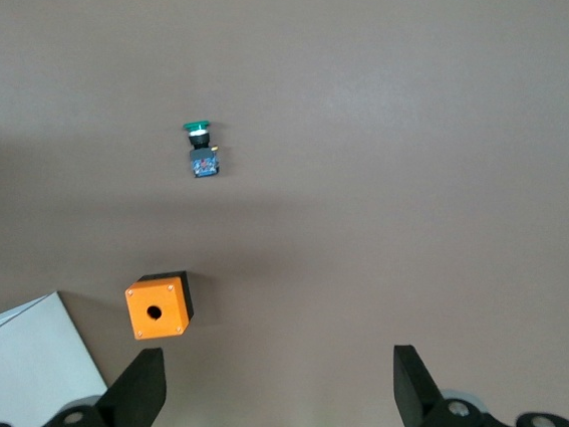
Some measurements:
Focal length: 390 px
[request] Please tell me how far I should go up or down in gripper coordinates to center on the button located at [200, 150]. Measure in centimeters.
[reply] Up 10.1 cm.
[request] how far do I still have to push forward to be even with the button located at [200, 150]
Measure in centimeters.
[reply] Approx. 41.3 cm.
